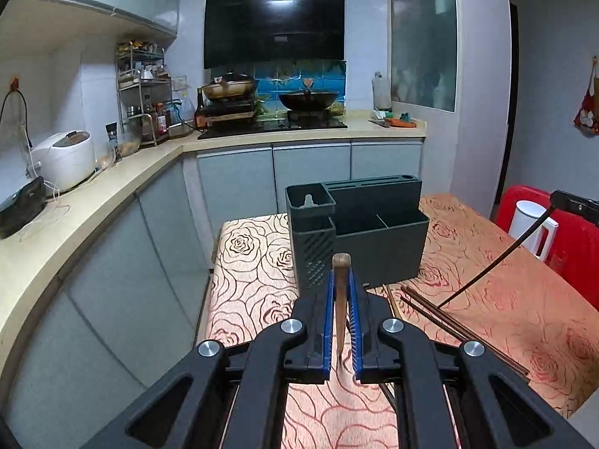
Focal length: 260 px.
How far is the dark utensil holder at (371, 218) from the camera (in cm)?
40.6
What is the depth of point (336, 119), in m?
1.427
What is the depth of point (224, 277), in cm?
43.1
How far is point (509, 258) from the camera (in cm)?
46.5
